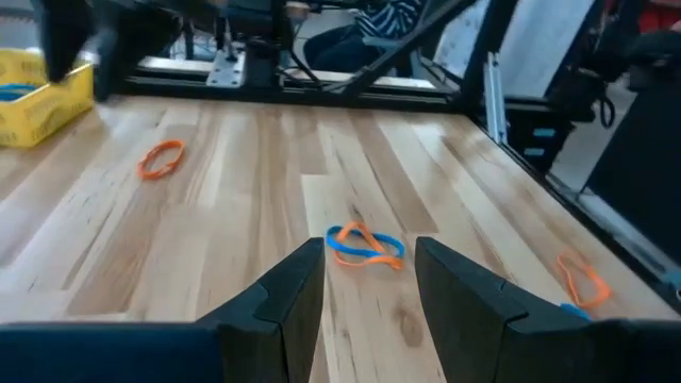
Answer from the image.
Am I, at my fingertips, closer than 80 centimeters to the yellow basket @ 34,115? yes
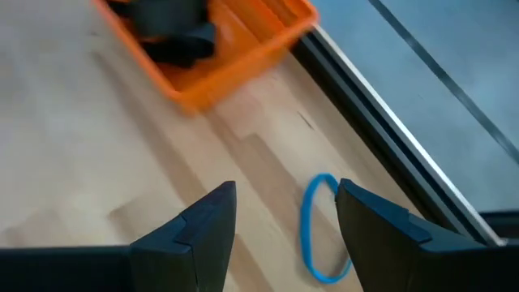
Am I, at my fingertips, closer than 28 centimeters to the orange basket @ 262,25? yes
